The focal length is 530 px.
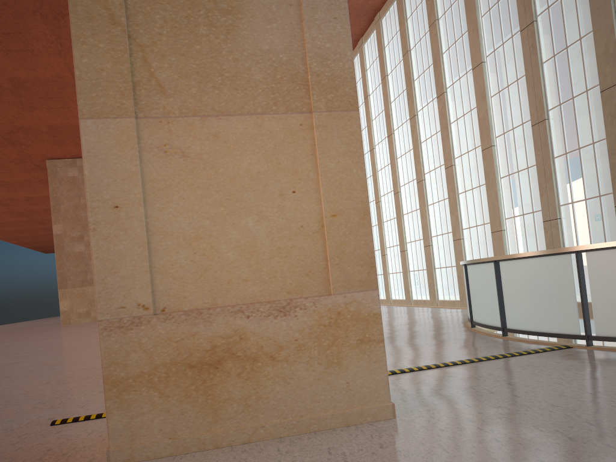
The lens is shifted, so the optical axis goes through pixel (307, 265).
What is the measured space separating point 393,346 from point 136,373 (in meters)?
7.60

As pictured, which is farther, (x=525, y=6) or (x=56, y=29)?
(x=56, y=29)

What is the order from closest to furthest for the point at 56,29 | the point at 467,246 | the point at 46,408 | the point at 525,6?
1. the point at 46,408
2. the point at 525,6
3. the point at 467,246
4. the point at 56,29

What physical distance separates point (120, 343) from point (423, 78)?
25.6 metres

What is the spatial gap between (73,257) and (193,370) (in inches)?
2183

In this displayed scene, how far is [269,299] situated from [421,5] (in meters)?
25.8

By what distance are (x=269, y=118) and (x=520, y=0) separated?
17.6 metres

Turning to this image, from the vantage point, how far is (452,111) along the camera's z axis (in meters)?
25.0

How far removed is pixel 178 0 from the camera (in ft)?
18.9

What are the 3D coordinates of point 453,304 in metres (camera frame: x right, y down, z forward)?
(7.21, 1.93, 26.42)

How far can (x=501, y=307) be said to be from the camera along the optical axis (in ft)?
37.9

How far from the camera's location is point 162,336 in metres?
5.50

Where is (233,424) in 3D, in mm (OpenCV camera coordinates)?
(-783, 1671, 5610)

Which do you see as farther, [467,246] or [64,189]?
[64,189]

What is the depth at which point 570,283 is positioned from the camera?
31.0 feet

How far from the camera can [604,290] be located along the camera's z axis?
8860 millimetres

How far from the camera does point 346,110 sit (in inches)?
240

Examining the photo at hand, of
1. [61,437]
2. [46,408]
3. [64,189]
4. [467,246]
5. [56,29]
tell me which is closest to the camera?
[61,437]

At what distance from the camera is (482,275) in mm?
12439

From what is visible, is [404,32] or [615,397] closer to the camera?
[615,397]

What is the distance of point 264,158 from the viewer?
5874 millimetres

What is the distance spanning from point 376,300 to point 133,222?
2.76 metres

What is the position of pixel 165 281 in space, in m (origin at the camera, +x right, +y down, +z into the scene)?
(-1.49, 0.17, 5.57)
